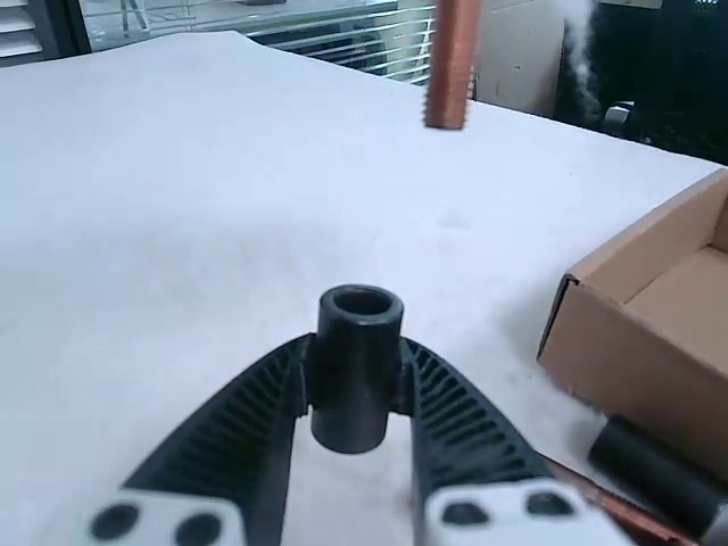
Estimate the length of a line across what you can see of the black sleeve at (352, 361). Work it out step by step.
True size ≈ 4.2 cm
Edge pixels: (351, 453), (354, 285)
Size in pixels = √((354 − 351)² + (453 − 285)²) = 168 px
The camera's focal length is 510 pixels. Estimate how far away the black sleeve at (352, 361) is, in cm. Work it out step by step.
Distance = focal length × true size ÷ size in pixels = 510 × 4.2 ÷ 168 = 12.8 cm
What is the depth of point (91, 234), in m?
0.29
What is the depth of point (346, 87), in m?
0.54
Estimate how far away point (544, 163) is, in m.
0.39
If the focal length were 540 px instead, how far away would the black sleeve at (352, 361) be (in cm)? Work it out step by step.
Distance = focal length × true size ÷ size in pixels = 540 × 4.2 ÷ 168 = 13.5 cm
